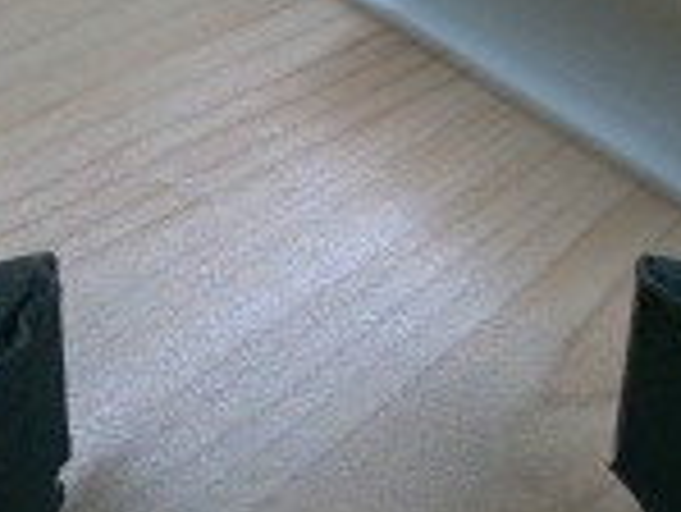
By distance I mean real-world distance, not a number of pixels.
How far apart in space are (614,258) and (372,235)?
0.032 metres

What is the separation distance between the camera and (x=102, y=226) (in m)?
0.129

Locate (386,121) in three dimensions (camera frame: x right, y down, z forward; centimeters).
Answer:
(0.6, -1.9, 14.3)

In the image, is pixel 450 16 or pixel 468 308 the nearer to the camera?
pixel 468 308

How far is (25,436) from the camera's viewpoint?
0.082 metres

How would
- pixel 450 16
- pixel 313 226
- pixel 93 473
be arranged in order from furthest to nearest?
1. pixel 450 16
2. pixel 313 226
3. pixel 93 473

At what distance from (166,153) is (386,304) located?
0.037 m

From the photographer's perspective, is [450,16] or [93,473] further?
[450,16]

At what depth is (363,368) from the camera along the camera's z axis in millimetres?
120

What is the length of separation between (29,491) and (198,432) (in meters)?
0.032

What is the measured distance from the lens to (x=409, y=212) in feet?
0.440

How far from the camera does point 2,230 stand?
127 millimetres

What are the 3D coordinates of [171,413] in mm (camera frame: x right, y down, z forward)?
(-20, 19, 115)

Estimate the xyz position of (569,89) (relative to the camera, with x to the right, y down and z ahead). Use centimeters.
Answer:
(3.3, -2.4, 14.9)

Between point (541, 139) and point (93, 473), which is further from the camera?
point (541, 139)

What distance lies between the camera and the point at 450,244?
0.132 metres

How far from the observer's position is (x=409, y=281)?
0.420 ft

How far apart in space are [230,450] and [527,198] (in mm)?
54

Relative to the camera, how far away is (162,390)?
0.116 m

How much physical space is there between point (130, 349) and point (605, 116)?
0.076m

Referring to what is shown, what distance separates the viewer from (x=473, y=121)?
0.144 m

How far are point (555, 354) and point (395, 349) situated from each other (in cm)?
2.0

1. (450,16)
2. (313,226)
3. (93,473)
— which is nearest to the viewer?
(93,473)
